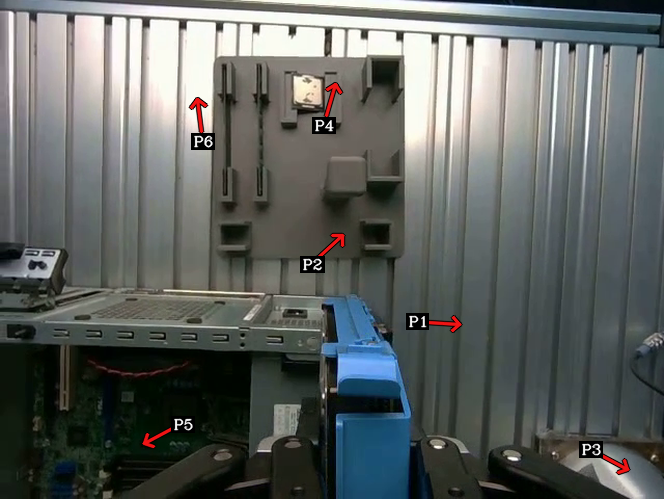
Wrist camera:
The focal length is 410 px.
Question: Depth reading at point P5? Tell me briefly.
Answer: Somewhere near 440mm.

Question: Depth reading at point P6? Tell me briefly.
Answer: I'd estimate 447mm.

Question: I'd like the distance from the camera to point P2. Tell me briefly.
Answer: 452mm.

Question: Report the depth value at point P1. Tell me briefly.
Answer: About 469mm.

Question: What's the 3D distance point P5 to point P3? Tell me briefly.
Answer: Estimated: 529mm.

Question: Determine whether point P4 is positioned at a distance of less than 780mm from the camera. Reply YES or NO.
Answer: YES.

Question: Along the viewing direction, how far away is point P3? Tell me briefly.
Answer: Point P3 sits about 448mm away.

